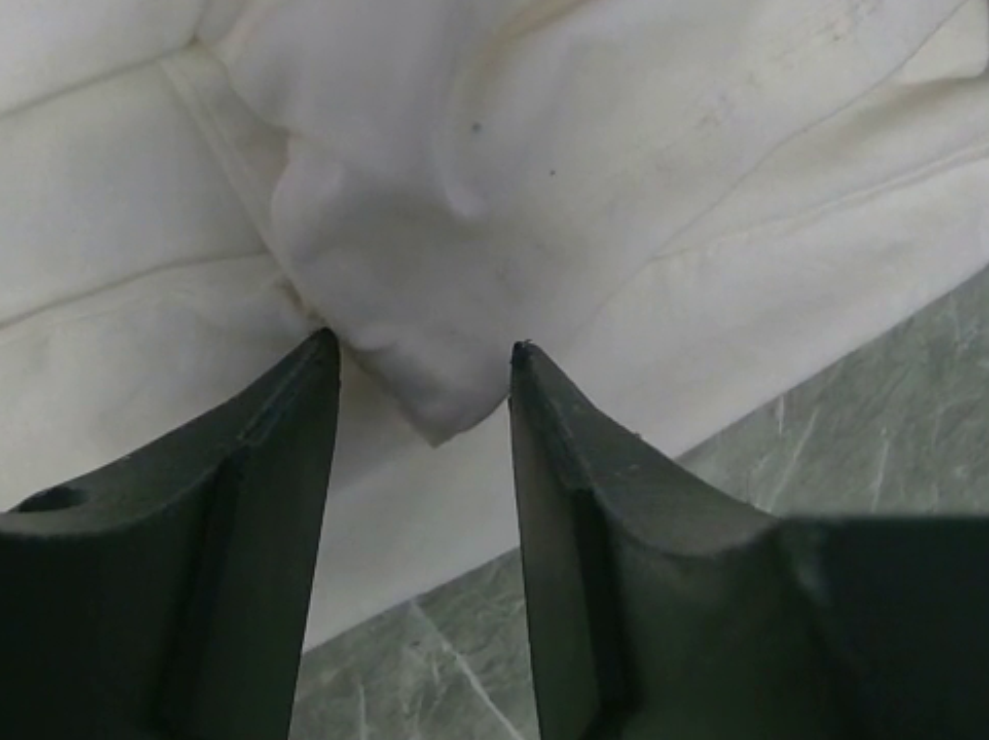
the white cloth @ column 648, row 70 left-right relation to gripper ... right
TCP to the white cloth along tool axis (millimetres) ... 45
